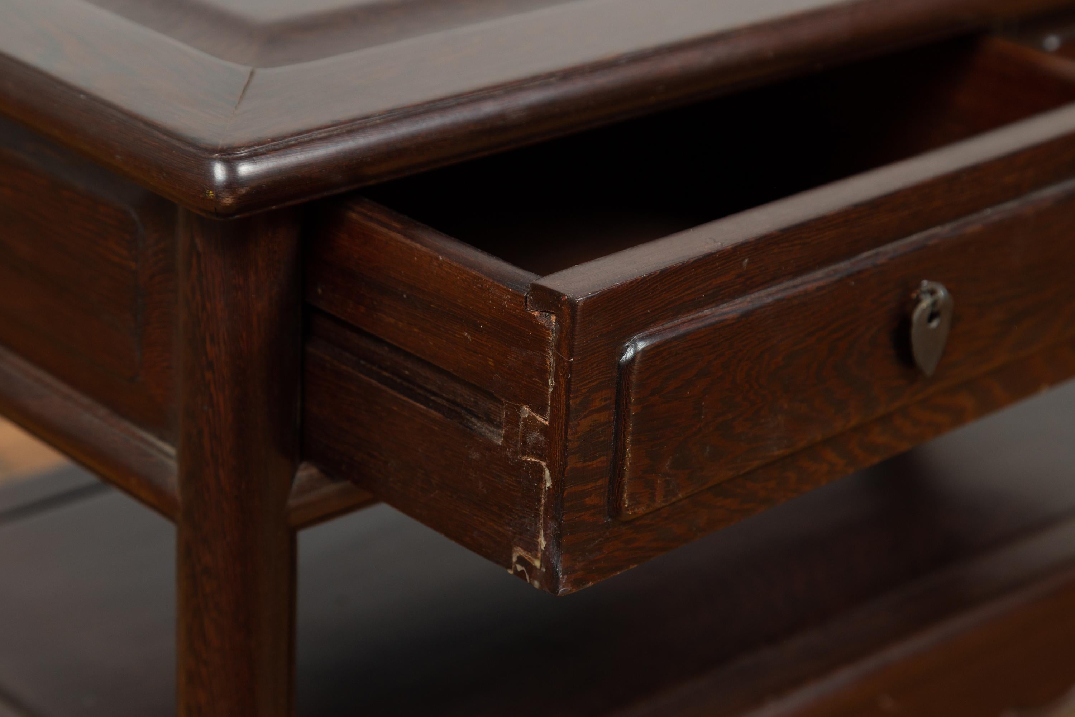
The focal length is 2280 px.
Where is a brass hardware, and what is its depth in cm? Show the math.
Location: (930, 326)
Endpoints: (926, 374), (935, 282)
Apparent size = √((935 - 926)² + (374 - 282)²) = 92 px
Real size ≈ 4.0 cm
Depth = focal length · real size / apparent size = 2280 · 4.0 / 92 = 99.1 cm
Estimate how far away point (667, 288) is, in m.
0.871
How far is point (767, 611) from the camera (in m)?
1.258
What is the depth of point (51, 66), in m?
0.909
